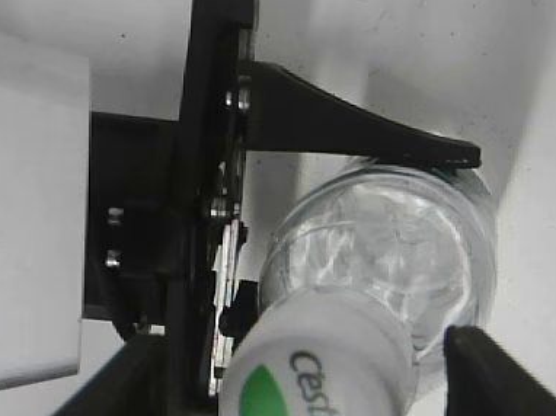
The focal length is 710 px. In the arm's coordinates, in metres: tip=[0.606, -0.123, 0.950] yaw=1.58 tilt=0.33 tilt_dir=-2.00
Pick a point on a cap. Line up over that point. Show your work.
Cap: at (313, 412)
Going straight down, the gripper lands at: (306, 387)
Error right in the picture ≈ 0.003 m
Error up in the picture ≈ -0.002 m
Picture right, in the arm's axes = (cos(yaw), sin(yaw)) = (cos(1.58), sin(1.58)) = (-0.009, 1.000)
Picture up, in the arm's axes = (-sin(yaw), cos(yaw)) = (-1.000, -0.009)
Move = error right * picture right + error up * picture up = 0.003 * (-0.009, 1.000) + (-0.002) * (-1.000, -0.009) = (0.002, 0.003) m
Target = tip + move = (0.606, -0.123) + (0.002, 0.003) = (0.608, -0.120) m
Distance to move = sqrt(0.002^2 + 0.003^2) = 0.004 m
Lined up before moving (within 0.02 m)? 0.004 < 0.02, so yes
